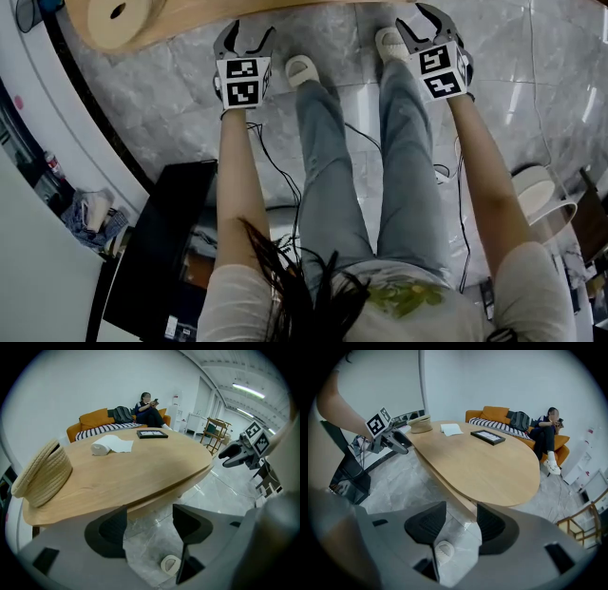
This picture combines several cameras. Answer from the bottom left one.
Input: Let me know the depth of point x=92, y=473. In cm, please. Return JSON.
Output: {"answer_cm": 14.8}
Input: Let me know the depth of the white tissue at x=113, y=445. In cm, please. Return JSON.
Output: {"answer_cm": 21.8}
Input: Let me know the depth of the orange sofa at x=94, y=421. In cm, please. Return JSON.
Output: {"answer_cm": 83.1}
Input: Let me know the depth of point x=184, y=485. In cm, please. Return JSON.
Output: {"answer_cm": 17.9}
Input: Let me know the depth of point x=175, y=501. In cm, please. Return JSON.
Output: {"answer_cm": 56.2}
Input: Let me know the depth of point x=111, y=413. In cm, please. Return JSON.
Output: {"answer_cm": 98.6}
